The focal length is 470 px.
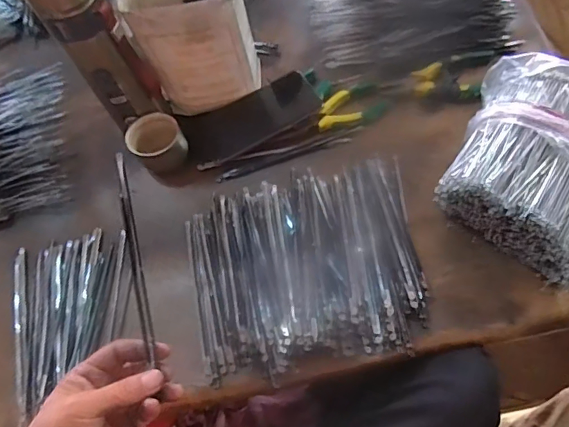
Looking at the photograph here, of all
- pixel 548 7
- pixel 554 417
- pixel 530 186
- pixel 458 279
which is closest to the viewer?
pixel 530 186

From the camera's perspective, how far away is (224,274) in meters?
0.53

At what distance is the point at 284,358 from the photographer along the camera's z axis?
45.6 centimetres

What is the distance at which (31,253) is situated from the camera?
583 millimetres

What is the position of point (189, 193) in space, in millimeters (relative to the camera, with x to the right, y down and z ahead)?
(-111, -21, 590)

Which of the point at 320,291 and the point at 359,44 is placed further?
the point at 359,44

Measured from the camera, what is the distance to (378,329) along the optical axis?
44.7 centimetres

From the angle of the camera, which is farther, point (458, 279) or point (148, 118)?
point (148, 118)

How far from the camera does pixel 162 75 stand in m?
0.58

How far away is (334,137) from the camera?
0.59 m

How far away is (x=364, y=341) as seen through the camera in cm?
46.4

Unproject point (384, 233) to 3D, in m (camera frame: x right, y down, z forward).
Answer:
(0.109, 0.023, 0.500)

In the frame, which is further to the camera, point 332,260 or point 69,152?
point 69,152

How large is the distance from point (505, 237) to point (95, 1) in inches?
18.49

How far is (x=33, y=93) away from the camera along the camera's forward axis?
2.179 ft

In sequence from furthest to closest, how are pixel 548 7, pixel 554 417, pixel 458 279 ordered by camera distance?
pixel 548 7, pixel 554 417, pixel 458 279

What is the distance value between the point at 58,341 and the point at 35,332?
1.20 inches

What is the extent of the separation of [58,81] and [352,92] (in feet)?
1.31

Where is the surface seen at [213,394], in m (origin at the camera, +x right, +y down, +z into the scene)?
(-0.070, 0.184, 0.470)

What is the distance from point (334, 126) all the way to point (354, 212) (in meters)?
0.13

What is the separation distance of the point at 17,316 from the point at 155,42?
330 mm

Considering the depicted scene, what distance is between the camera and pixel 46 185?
0.61 meters

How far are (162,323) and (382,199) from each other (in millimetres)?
277
